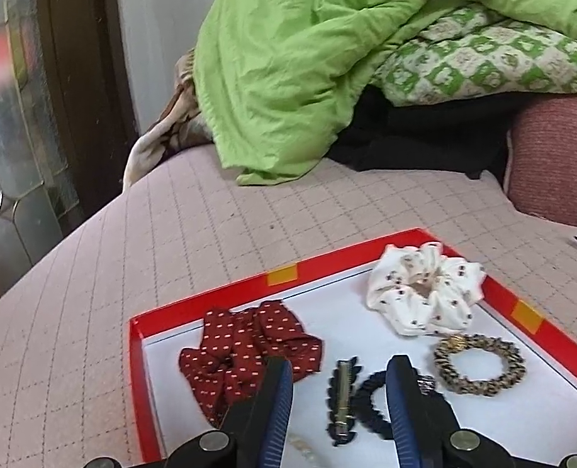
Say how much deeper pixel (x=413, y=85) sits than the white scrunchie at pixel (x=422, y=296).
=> 211 millimetres
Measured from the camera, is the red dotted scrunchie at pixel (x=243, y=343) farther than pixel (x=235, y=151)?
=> No
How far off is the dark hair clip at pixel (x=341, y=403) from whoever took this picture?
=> 211 millimetres
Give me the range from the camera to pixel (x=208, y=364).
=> 227 millimetres
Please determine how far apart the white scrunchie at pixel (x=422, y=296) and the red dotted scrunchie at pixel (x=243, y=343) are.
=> 131 millimetres
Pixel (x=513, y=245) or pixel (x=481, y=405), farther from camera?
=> Pixel (x=513, y=245)
